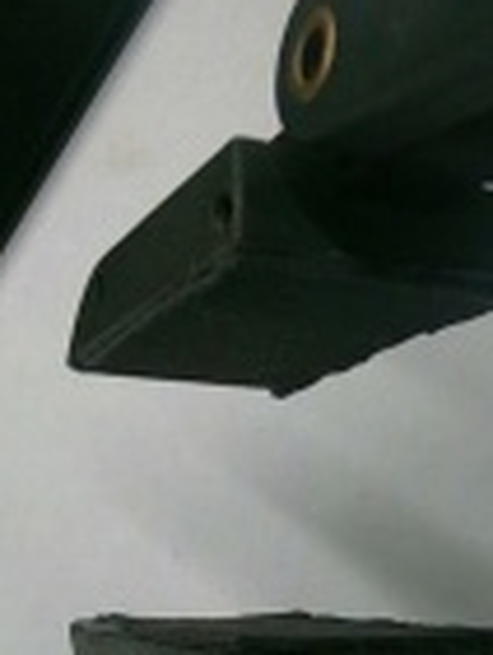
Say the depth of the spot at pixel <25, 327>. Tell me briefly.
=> That's 165 millimeters.
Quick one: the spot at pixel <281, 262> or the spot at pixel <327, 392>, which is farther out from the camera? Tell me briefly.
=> The more distant is the spot at pixel <327, 392>.
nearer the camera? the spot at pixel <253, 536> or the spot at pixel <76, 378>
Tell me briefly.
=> Going with the spot at pixel <253, 536>.
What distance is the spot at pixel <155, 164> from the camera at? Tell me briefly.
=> Depth: 165 millimeters.
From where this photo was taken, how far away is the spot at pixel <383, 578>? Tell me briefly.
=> About 127 millimeters from the camera.
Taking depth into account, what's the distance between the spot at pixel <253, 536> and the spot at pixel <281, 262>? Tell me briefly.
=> About 63 millimeters.
